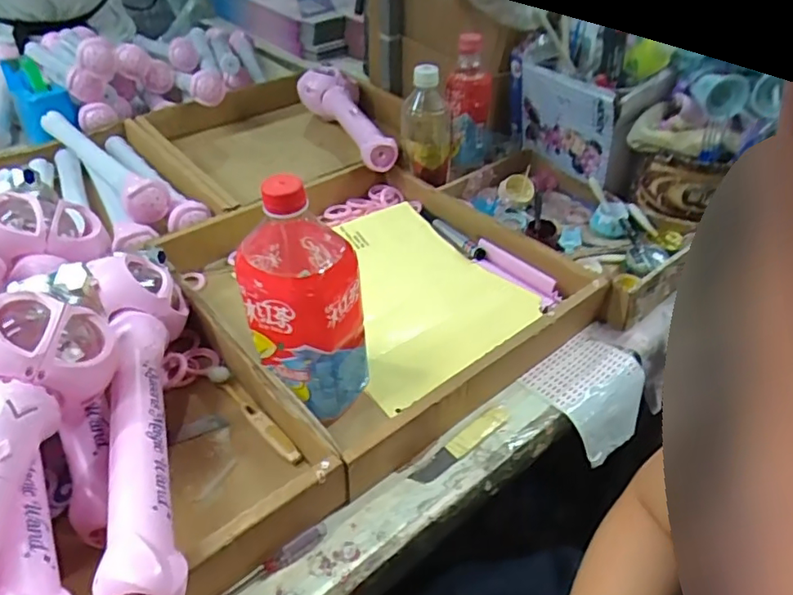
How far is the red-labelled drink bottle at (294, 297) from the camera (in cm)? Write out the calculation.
Edges: (270, 176), (335, 419)
Physical size across the view ≈ 21.1 cm
Size in the image = √((335 − 270)² + (419 − 176)²) = 252 px
Focal length ≈ 570 px
Distance from the camera = focal length × physical size / size in the image = 570 × 21.1 / 252 = 47.7 cm
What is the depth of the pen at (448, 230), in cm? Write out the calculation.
Edges: (418, 209), (483, 259)
Physical size across the view ≈ 10.5 cm
Size in the image = √((483 − 418)² + (259 − 209)²) = 82 px
Distance from the camera = focal length × physical size / size in the image = 570 × 10.5 / 82 = 73.0 cm
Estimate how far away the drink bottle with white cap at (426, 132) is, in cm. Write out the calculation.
Edges: (428, 63), (428, 183)
Physical size across the view ≈ 16.3 cm
Size in the image = 183 − 63 = 120 px
Distance from the camera = focal length × physical size / size in the image = 570 × 16.3 / 120 = 77.4 cm
